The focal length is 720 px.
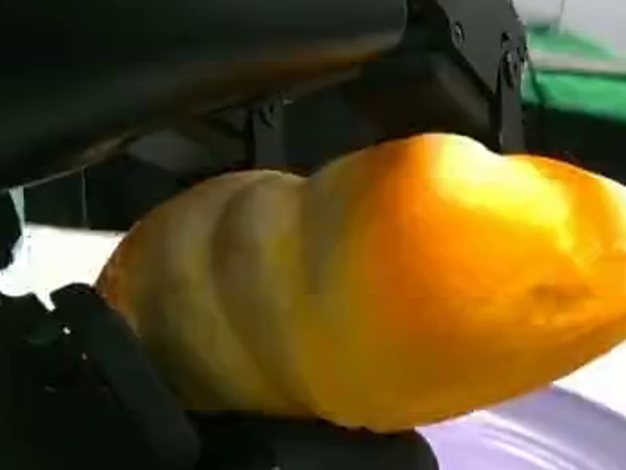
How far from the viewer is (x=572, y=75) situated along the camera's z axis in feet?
2.554

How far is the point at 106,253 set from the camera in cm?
46.0

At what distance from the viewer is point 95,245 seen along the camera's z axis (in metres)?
0.468

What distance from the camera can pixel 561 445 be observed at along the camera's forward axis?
0.844ft

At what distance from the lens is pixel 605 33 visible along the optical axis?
1.985m

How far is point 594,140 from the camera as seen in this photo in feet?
2.571

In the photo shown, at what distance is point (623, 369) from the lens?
350 mm

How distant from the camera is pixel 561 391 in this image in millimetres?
272
